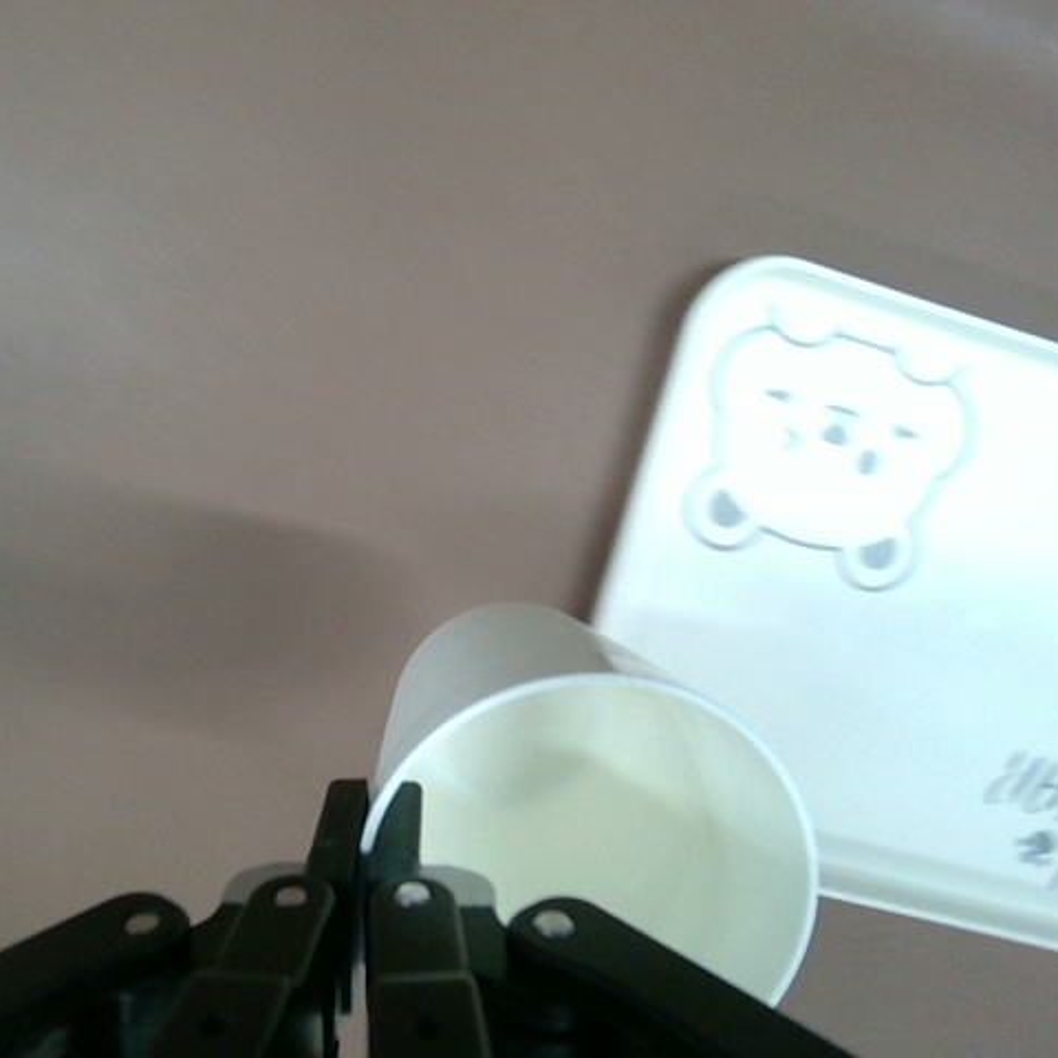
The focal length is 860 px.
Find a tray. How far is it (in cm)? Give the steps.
Position in the image: (871, 541)
Endpoints: (832, 893), (976, 320)
Span in the image = √((976 − 832)² + (893 − 320)²) = 591 px
Actual span ≈ 22.3 cm
Depth = focal length × actual span ÷ span in the image = 860 × 22.3 ÷ 591 = 32.5 cm
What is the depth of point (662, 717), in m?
0.20
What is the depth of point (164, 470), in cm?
29.9
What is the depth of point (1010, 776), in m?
0.34
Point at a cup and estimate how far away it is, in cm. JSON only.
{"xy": [578, 776], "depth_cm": 21.9}
